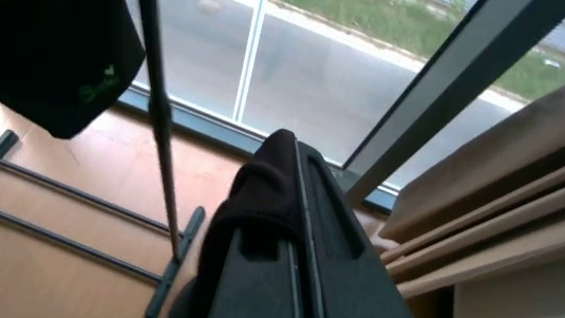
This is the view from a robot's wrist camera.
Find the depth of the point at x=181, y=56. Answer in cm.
129.8 centimetres.
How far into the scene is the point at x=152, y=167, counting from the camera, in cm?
133.0 centimetres.
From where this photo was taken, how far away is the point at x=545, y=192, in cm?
81.1 centimetres.
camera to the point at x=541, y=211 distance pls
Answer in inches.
31.5 inches.
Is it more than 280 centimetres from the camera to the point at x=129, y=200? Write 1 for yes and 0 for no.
0
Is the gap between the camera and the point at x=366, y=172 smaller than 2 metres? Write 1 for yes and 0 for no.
1
